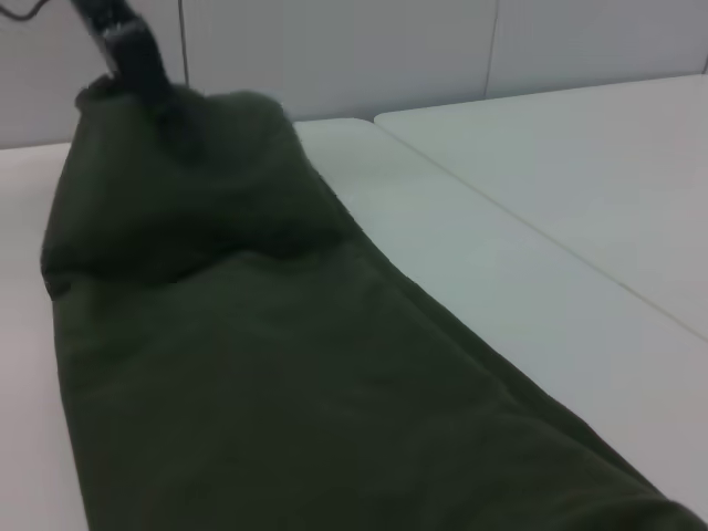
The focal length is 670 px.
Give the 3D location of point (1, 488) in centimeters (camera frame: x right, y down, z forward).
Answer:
(-16.3, 10.0, 30.7)

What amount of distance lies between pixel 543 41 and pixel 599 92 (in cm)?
11.1

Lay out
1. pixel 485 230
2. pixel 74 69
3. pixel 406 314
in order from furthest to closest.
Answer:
pixel 74 69 → pixel 485 230 → pixel 406 314

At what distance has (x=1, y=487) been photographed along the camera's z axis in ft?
1.01

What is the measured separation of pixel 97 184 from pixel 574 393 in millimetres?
317

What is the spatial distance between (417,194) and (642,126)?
35.1 centimetres

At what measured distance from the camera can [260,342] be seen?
38.1 cm

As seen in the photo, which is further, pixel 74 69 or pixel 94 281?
pixel 74 69

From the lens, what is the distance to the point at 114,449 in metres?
0.32

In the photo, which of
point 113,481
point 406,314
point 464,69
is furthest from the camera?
point 464,69

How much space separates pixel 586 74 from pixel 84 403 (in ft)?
2.72

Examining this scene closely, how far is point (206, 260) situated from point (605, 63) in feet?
2.40

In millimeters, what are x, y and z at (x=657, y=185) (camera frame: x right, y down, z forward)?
(282, -78, 643)

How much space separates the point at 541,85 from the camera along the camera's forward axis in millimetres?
924

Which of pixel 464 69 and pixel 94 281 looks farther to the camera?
pixel 464 69

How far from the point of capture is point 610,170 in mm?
672

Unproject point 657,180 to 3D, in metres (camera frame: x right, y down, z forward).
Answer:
(0.286, -0.084, 0.651)

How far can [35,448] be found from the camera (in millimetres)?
329

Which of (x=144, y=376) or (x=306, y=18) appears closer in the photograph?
(x=144, y=376)

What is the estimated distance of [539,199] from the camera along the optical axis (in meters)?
0.61

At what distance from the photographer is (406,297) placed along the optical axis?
431mm

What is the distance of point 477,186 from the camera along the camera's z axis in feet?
2.07

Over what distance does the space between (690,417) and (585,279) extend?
0.14 m
